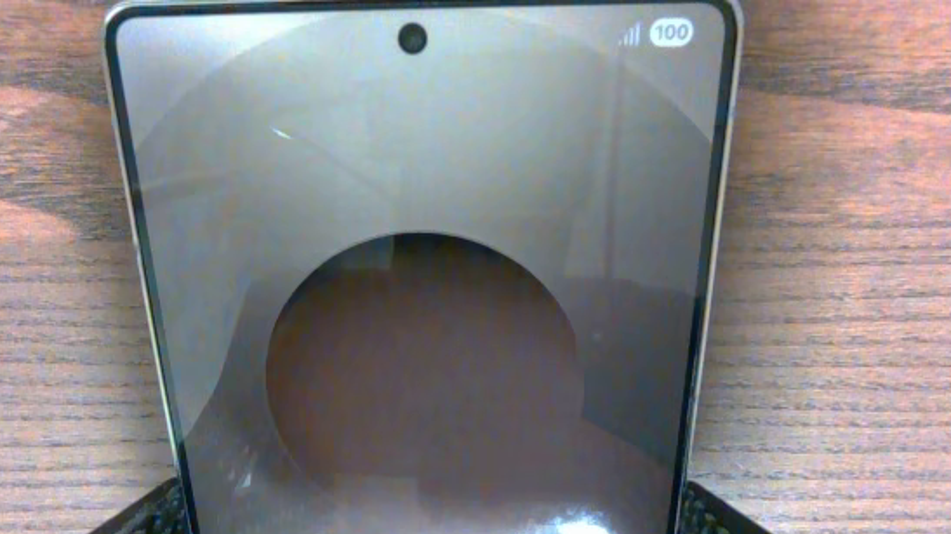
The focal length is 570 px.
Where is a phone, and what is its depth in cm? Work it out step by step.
Position in the image: (423, 171)
Edge pixels: (148, 312), (708, 312)
Apparent size = 708 - 148 = 560 px
Actual size: about 8.0 cm
Distance = focal length * actual size / apparent size = 570 * 8.0 / 560 = 8.1 cm
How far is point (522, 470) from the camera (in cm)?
8.8
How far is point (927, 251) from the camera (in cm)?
8.4
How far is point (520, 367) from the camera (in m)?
0.08
